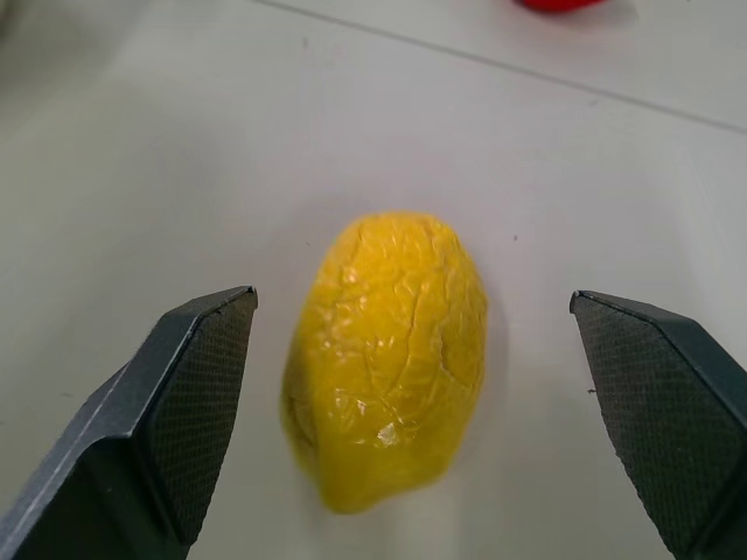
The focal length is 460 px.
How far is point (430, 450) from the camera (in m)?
0.094
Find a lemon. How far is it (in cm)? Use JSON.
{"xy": [382, 382], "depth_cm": 9.3}
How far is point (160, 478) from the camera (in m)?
0.060
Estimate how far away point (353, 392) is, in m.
0.092
